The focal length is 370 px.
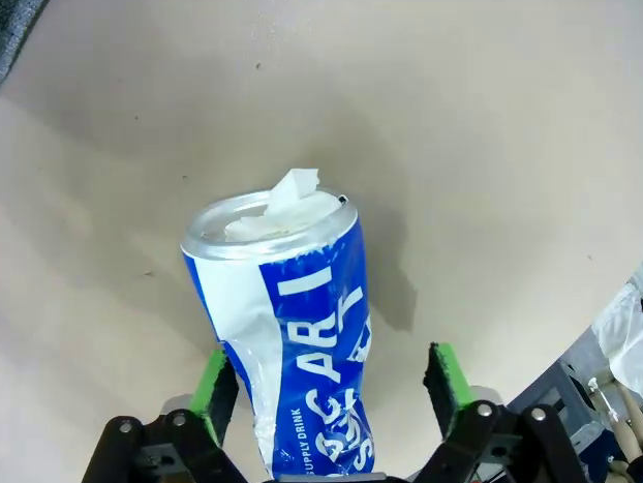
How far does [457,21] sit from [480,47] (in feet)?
0.041

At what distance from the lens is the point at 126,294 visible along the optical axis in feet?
0.467

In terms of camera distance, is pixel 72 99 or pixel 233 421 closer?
pixel 72 99

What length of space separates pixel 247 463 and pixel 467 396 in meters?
0.156

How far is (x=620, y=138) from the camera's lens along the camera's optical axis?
129 millimetres

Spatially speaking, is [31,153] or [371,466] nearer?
[31,153]

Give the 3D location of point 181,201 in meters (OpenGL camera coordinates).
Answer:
(-0.051, 0.015, -0.129)

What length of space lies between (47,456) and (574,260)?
1.211 ft

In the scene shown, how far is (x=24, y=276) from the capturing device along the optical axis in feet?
0.441

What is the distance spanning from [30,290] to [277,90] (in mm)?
144

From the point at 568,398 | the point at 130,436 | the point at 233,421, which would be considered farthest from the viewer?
the point at 568,398

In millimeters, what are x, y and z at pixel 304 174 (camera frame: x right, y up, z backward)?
(-4, 17, -93)

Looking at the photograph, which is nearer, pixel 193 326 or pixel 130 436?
pixel 130 436

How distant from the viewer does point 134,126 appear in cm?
11.6

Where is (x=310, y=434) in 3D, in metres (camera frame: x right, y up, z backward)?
(-0.004, -0.070, -0.122)

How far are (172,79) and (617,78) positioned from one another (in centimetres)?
18.4

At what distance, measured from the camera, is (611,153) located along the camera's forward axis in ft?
0.432

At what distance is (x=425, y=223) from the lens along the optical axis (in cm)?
14.0

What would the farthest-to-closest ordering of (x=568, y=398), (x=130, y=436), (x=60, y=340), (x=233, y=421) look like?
(x=568, y=398) → (x=233, y=421) → (x=60, y=340) → (x=130, y=436)

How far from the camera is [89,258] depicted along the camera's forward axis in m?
0.134

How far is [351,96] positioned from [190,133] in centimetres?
5.6

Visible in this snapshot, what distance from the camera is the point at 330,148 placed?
0.126 meters

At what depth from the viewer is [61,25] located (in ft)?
0.315
